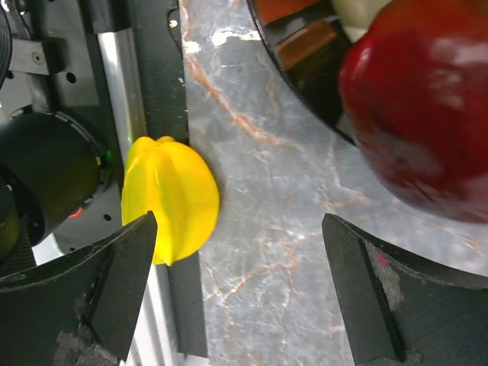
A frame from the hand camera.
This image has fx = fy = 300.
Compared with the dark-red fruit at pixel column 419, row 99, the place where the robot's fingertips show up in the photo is lower.
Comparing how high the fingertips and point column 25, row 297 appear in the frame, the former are higher.
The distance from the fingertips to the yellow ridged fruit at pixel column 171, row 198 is 0.05 meters.
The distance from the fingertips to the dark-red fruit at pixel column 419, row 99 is 0.09 meters.
